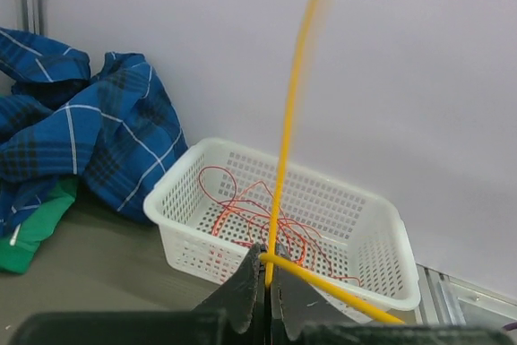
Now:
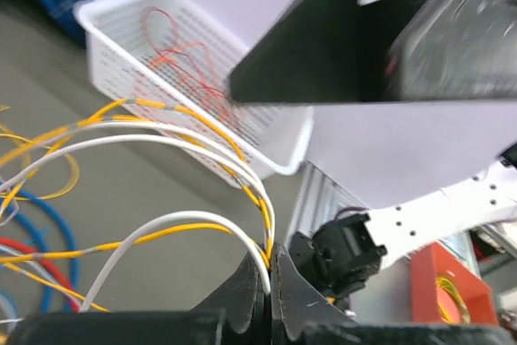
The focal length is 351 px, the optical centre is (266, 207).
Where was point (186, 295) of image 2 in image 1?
out of view
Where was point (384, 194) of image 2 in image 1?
[508, 270]
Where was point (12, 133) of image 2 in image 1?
out of view
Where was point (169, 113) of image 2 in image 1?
hidden
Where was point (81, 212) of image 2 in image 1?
out of view
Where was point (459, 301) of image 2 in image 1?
out of view
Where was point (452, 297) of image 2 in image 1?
out of view
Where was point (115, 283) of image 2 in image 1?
out of view
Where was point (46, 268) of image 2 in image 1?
out of view
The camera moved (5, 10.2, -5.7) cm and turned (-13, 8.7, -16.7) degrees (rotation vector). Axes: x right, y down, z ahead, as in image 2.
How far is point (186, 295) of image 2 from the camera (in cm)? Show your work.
In image 1: out of view, so can't triangulate
Estimated depth ≈ 41.3 cm
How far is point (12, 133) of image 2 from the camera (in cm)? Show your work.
In image 1: out of view, so can't triangulate
Estimated depth ≈ 39.5 cm
